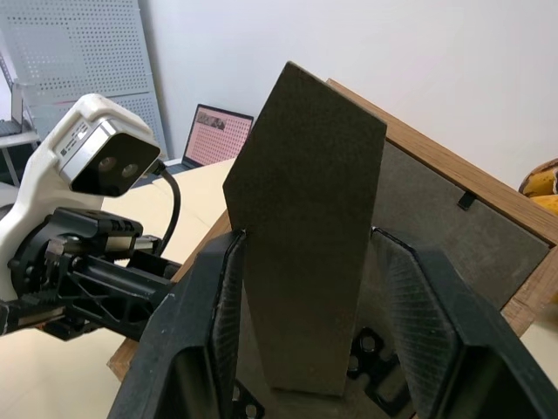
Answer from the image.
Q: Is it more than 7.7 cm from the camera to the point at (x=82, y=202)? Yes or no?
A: yes
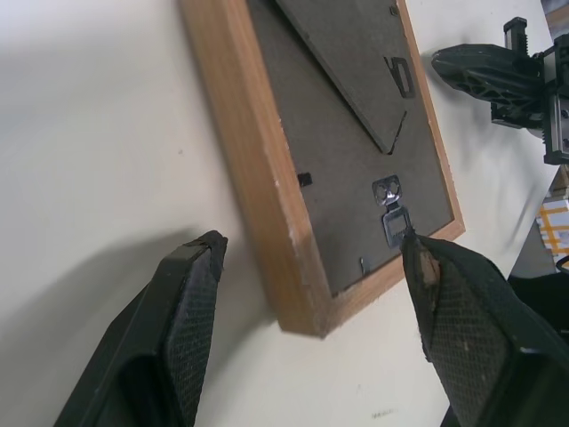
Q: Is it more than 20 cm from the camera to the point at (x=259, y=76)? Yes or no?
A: no
